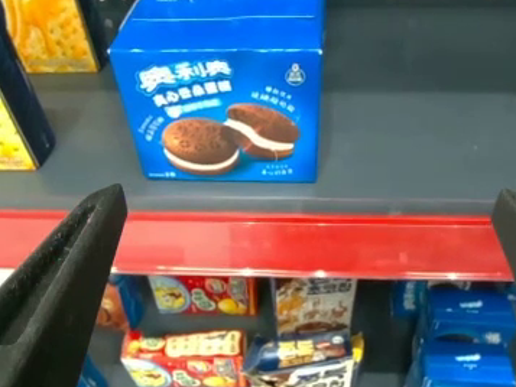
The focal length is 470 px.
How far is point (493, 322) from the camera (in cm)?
52.0
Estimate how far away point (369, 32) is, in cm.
41.1
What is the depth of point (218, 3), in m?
0.24
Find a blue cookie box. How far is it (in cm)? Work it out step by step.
Position in the image: (221, 44)
Edges: (119, 85), (320, 85)
Apparent size = 320 - 119 = 201 px
Physical size: about 9.7 cm
Distance from the camera = focal length * physical size / apparent size = 470 * 9.7 / 201 = 22.7 cm
